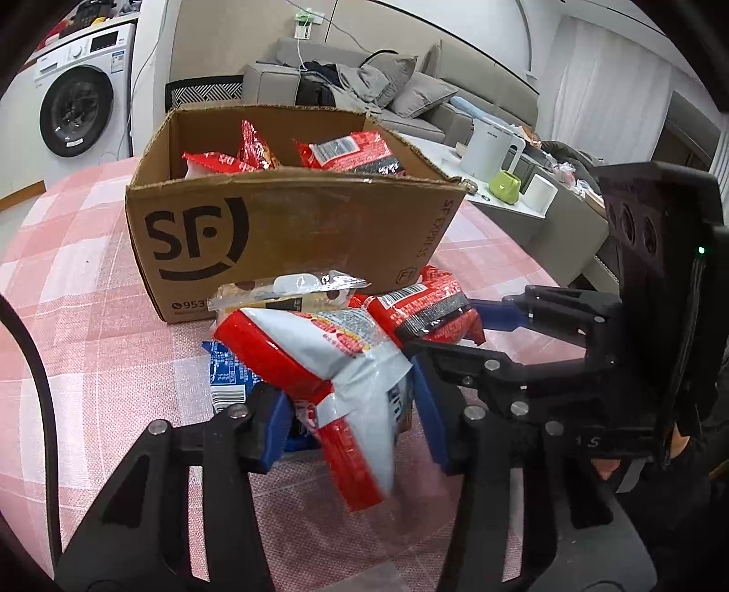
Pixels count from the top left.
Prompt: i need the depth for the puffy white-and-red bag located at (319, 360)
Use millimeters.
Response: 99 mm.

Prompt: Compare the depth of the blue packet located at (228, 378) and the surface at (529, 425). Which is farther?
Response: The blue packet located at (228, 378).

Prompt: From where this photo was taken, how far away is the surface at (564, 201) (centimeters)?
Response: 94 cm.

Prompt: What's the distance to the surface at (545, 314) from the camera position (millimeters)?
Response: 150 mm.

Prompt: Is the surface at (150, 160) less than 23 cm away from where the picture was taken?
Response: Yep.

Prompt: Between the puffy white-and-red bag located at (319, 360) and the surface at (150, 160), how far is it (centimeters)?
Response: 15 cm.

